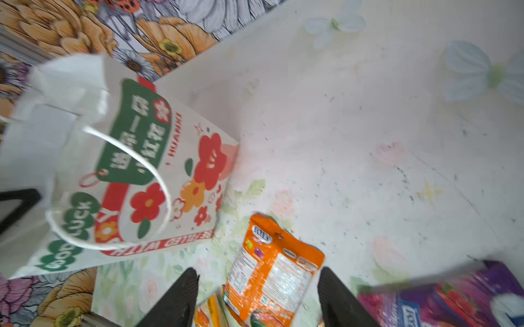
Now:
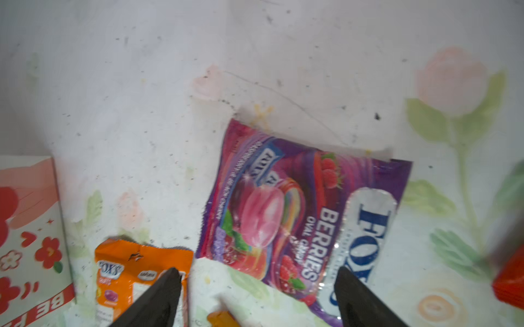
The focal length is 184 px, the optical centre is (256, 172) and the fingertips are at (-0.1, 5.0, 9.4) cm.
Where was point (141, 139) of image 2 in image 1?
[315, 163]
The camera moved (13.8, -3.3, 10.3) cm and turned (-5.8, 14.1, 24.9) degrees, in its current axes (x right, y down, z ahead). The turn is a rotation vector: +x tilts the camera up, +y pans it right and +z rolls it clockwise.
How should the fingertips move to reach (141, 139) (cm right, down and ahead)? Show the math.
In image 1: (315, 163)
Lens distortion: small
Without the rotation = (315, 163) rotated by (5.8, -14.1, -24.9) degrees = (257, 131)
Disparity in x = 257 - 141 = 116 px
Pixels from centre = 257 - 256 = 1 px
Depth = (focal length * move right - pixels from centre * move ahead) / disparity = (184 * 13.8 - 1 * 10.3) / 116 = (2539.2 - 10.3) / 116 = 2528.9 / 116 = 21.8 cm
Right of the camera ≈ -13.7 cm
Down from the camera ≈ -3.7 cm
Offset = (right, down, depth) - fingertips = (-13.7, -3.7, 21.8) - (-0.1, 5.0, 9.4) = (-13.6, -8.7, 12.4) cm
Would closing now pinch that exact spot? no
